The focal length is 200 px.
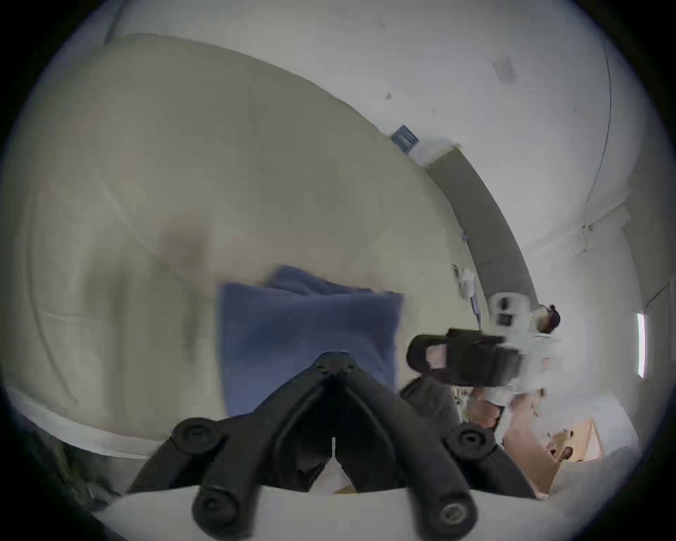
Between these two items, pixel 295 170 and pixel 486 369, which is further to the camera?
pixel 295 170

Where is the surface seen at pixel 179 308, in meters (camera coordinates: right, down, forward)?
(-0.139, 0.032, 0.137)

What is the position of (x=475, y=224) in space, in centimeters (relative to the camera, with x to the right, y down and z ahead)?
(76.8, -26.3, 93.2)

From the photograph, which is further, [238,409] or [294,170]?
[294,170]

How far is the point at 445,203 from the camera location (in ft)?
3.290

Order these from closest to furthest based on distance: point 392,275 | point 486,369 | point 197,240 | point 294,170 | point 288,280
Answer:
point 486,369, point 197,240, point 288,280, point 294,170, point 392,275

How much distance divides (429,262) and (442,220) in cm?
40.4

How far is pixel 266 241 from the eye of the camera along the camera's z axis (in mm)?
221

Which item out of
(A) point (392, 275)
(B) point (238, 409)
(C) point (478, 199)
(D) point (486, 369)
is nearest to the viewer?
(D) point (486, 369)

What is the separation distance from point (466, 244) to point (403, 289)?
80.9 centimetres

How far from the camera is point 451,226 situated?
88.9cm

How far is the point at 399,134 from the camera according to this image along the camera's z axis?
1038 millimetres

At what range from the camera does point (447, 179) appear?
3.568ft

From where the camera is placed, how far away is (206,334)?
5.74 inches

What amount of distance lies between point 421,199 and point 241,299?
772mm

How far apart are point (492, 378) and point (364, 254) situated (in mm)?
267

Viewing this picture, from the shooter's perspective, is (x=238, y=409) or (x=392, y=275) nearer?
(x=238, y=409)

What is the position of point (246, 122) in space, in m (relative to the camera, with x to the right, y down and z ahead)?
(-0.161, -0.262, 0.262)

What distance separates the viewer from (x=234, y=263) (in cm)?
18.6

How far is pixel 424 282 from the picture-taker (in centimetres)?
47.8

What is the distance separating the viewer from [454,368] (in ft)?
0.446

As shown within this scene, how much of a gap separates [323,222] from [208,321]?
213 mm

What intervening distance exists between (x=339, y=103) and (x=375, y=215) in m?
0.691
